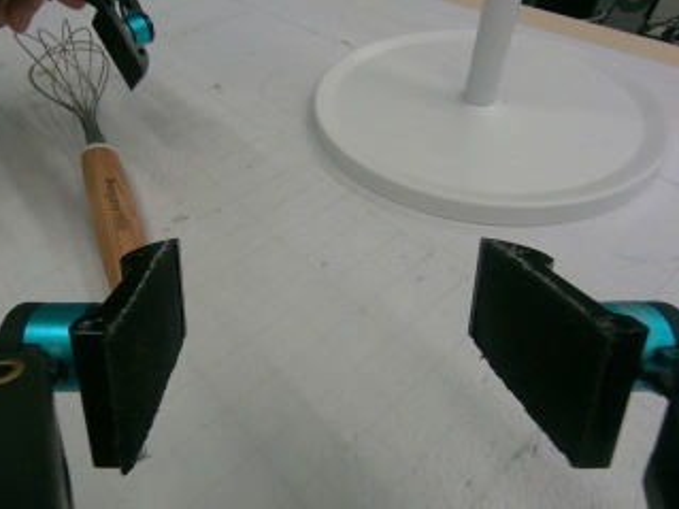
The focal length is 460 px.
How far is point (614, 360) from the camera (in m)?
0.07
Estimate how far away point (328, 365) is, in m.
0.18
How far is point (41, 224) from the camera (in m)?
0.26
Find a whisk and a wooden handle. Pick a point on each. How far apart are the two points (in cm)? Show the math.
Whisk: at (69, 69), depth ≈ 38.9 cm
Wooden handle: at (109, 196), depth ≈ 23.3 cm
Difference across the image ≈ 15.7 cm
Depth difference = 38.9 - 23.3 = 15.6 cm
Straight-line distance = sqrt(difference across the image^2 + depth difference^2) = sqrt(15.7^2 + 15.6^2) = 22.1 cm
